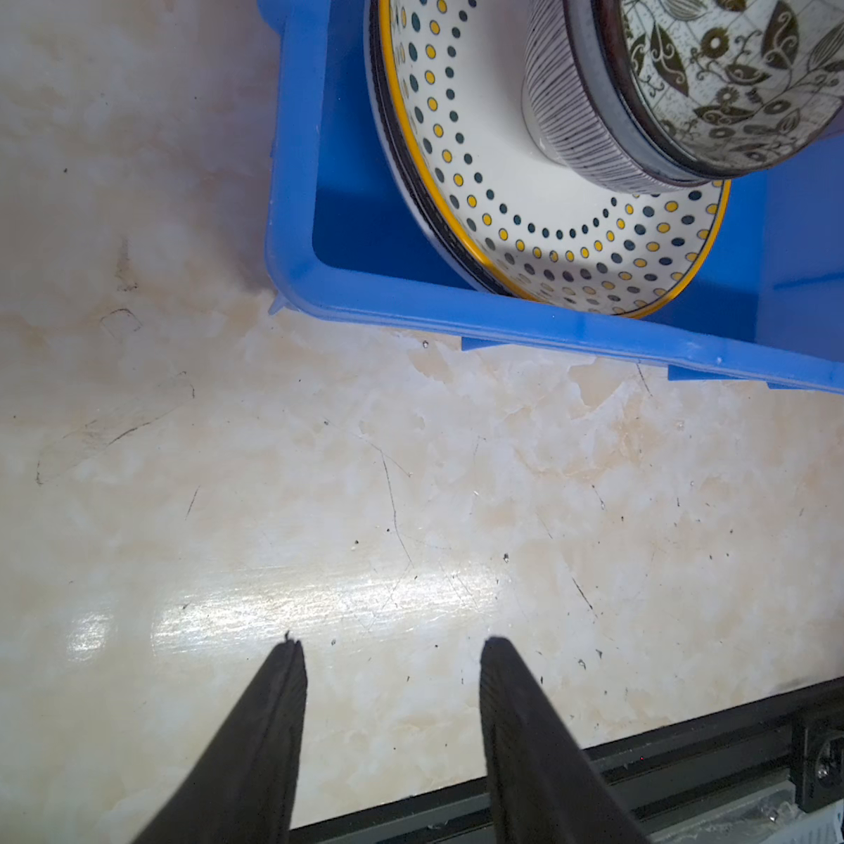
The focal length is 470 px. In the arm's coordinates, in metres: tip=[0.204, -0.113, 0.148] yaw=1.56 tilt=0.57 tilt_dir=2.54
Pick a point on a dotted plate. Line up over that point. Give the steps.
Dotted plate: pixel (560, 241)
Going straight down, the gripper lands at: (280, 519)
Offset right in the image ≈ 0.134 m
Offset up in the image ≈ 0.127 m
Image right, in the arm's axes = (cos(yaw), sin(yaw)) = (cos(1.56), sin(1.56)) = (0.011, 1.000)
Image up, in the arm's axes = (-sin(yaw), cos(yaw)) = (-1.000, 0.011)
Move = offset right · image right + offset up · image up = 0.134 · (0.011, 1.000) + 0.127 · (-1.000, 0.011) = (-0.126, 0.135) m
Target = tip + move = (0.204, -0.113) + (-0.126, 0.135) = (0.078, 0.022) m
Length of the move = √((-0.126)² + 0.135²) = 0.185 m
Lined up before the move (within 0.02 m)? 0.185 ≥ 0.02, so no
